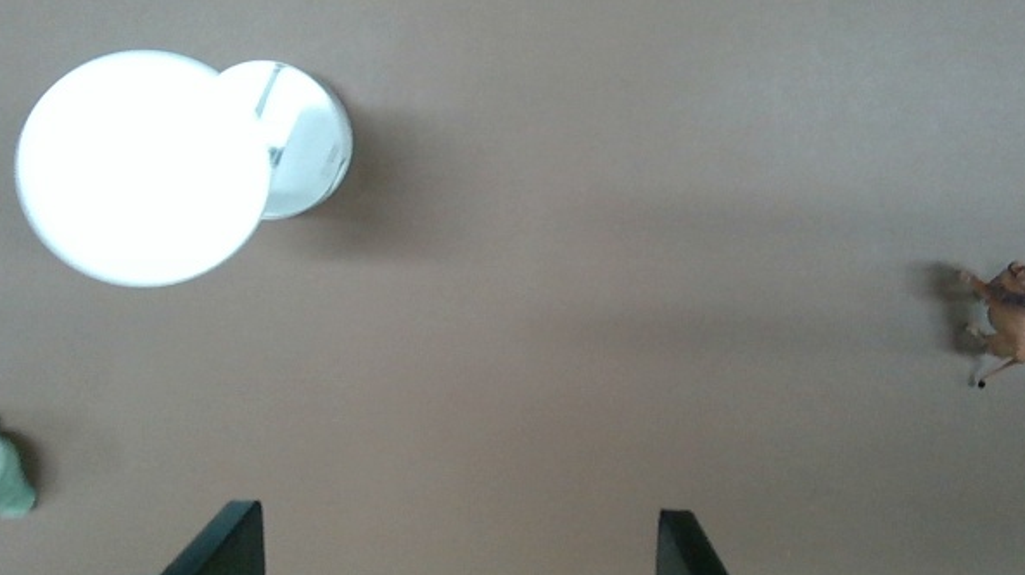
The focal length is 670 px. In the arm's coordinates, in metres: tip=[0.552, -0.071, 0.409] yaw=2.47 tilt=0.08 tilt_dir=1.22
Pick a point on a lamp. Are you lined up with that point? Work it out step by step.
Lamp: pixel (158, 157)
Spot straight below the gripper: (479, 287)
Gap right in the image ≈ -0.154 m
Gap up in the image ≈ 0.104 m
Image right, in the arm's axes = (cos(yaw), sin(yaw)) = (cos(2.47), sin(2.47)) = (-0.783, 0.622)
Image up, in the arm's axes = (-sin(yaw), cos(yaw)) = (-0.622, -0.783)
Move = gap right * image right + gap up * image up = -0.154 * (-0.783, 0.622) + 0.104 * (-0.622, -0.783) = (0.056, -0.177) m
New position = tip + move = (0.552, -0.071) + (0.056, -0.177) = (0.608, -0.248) m
Length of the move = sqrt(0.056^2 + (-0.177)^2) = 0.186 m
Lined up (within 0.02 m)? 0.186 >= 0.02, so no
